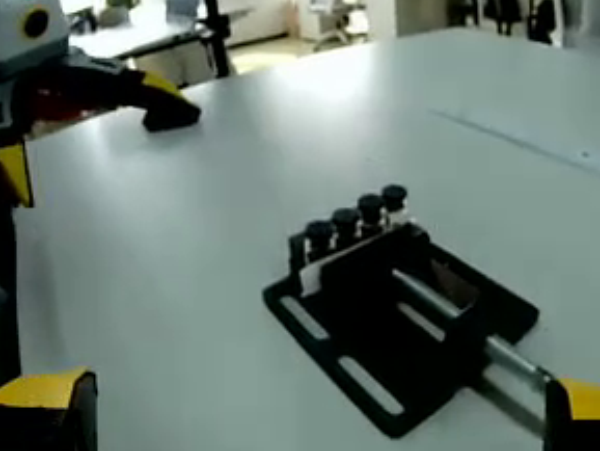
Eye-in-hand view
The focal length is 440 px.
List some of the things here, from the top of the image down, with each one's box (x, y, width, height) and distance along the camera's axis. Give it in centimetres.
1. black capped vial: [382, 185, 27, 42]; 30.6 cm
2. black capped vial: [357, 193, 27, 46]; 29.7 cm
3. black capped vial: [332, 208, 27, 43]; 29.1 cm
4. black capped vial: [305, 220, 29, 42]; 29.1 cm
5. black tool holder: [264, 222, 274, 217]; 24.7 cm
6. metal rod: [392, 268, 162, 121]; 20.9 cm

